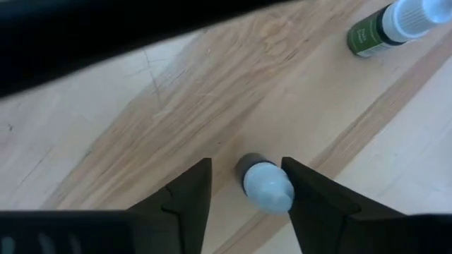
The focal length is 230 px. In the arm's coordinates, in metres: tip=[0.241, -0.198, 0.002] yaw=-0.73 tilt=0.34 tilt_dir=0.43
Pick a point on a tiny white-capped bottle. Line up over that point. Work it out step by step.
Tiny white-capped bottle: pixel (267, 185)
Where the gripper would land: (248, 169)
Gap right in the image ≈ 0.002 m
Gap up in the image ≈ -0.002 m
Image right, in the arm's axes = (cos(yaw), sin(yaw)) = (cos(-0.73), sin(-0.73)) = (0.745, -0.667)
Image up, in the arm's axes = (-sin(yaw), cos(yaw)) = (0.667, 0.745)
Move = gap right * image right + gap up * image up = 0.002 * (0.745, -0.667) + (-0.002) * (0.667, 0.745) = (0.000, -0.003) m
Target = tip + move = (0.241, -0.198) + (0.000, -0.003) = (0.241, -0.201) m
Distance to move = sqrt(0.000^2 + (-0.003)^2) = 0.003 m
Lined up to begin with (within 0.02 m)? 0.003 < 0.02, so yes
